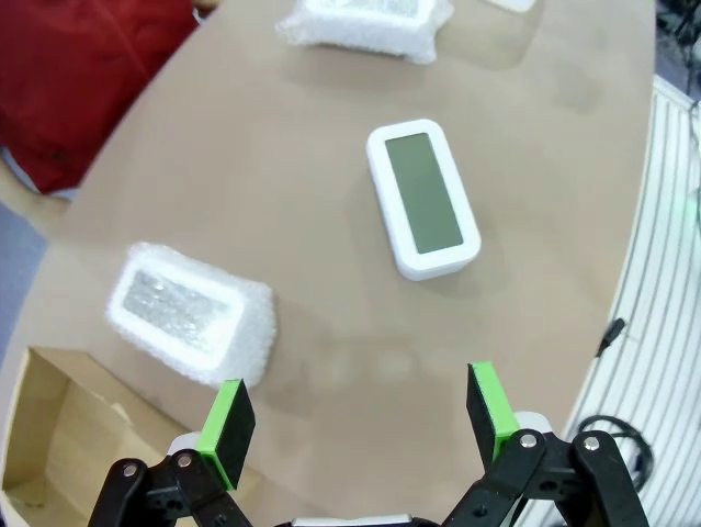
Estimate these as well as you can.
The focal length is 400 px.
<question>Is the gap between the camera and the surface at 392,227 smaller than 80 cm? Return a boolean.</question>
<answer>True</answer>
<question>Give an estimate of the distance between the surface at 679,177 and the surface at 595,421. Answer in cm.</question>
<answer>43.6</answer>
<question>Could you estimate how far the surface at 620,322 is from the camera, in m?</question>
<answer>0.435</answer>
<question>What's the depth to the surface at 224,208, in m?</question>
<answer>0.388</answer>
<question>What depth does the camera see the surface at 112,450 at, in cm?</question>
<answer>33.4</answer>
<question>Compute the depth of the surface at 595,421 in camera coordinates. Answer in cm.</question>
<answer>42.4</answer>
